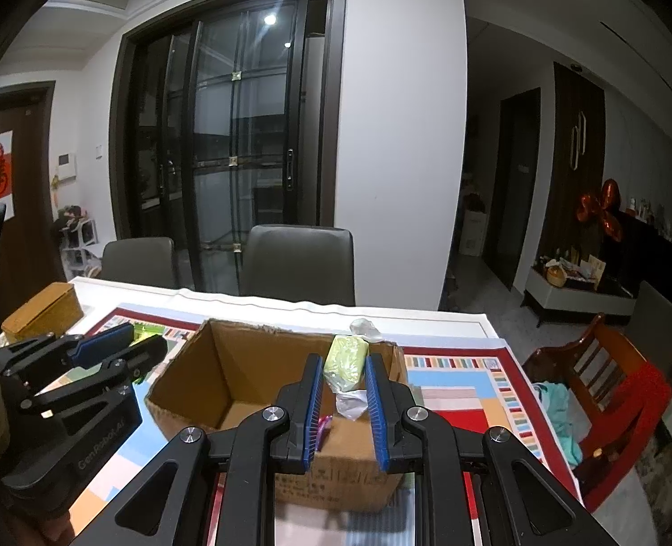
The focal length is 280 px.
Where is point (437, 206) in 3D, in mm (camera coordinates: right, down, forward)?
(478, -318, 1226)

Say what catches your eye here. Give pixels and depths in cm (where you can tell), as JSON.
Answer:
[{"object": "pink wrapper", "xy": [323, 424]}, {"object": "open cardboard box", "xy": [196, 381], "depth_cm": 27.5}, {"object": "red wooden chair", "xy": [608, 381]}, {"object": "pale green wrapped candy", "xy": [345, 367], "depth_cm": 11.6}]

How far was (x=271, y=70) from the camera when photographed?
3.730 ft

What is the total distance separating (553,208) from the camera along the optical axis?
5.728 ft

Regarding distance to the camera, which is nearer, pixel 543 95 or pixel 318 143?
pixel 318 143

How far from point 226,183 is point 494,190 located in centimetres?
286.8

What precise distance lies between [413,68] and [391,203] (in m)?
0.68

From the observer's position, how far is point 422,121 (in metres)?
1.08

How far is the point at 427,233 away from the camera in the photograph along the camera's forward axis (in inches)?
50.47

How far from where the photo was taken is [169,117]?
1.30 meters

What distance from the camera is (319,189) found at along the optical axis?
1296 millimetres

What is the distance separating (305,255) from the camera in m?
0.89

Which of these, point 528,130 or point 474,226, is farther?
point 474,226

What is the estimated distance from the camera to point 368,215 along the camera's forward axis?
128.2 cm

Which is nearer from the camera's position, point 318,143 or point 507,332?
point 318,143

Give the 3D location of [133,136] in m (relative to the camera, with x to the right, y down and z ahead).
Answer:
(-1.448, -0.993, 1.399)

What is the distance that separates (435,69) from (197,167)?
1.37 m

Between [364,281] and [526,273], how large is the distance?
5.692ft
